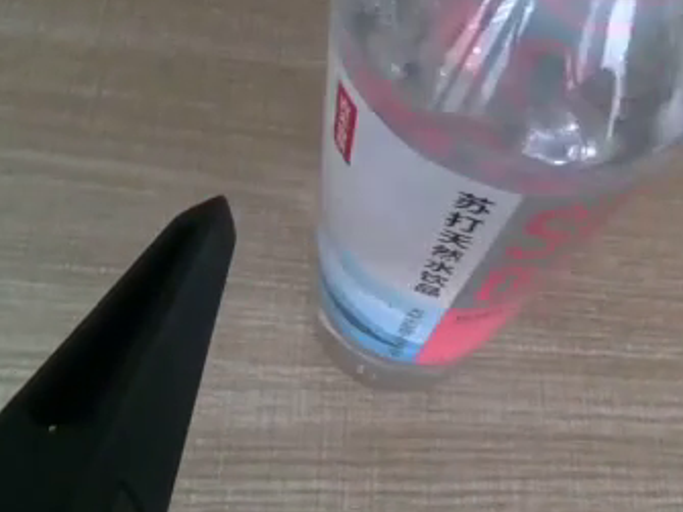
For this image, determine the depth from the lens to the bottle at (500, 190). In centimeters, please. 10.9 cm
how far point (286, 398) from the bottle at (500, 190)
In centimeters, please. 13.3 cm
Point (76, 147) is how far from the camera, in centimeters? 24.9 cm
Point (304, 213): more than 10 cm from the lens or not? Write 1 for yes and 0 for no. 1
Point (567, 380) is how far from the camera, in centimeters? 23.0 cm
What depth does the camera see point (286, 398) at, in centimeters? 22.1 cm
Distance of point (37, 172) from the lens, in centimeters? 24.4 cm
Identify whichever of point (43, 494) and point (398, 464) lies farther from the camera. point (398, 464)
